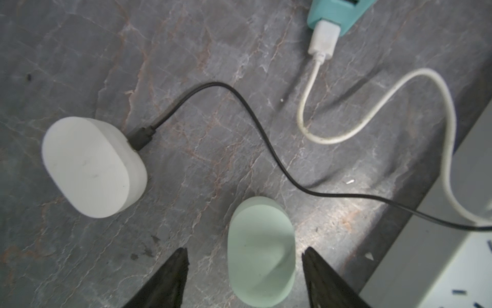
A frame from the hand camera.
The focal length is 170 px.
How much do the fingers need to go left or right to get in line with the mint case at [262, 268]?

Right: 1.0 centimeters

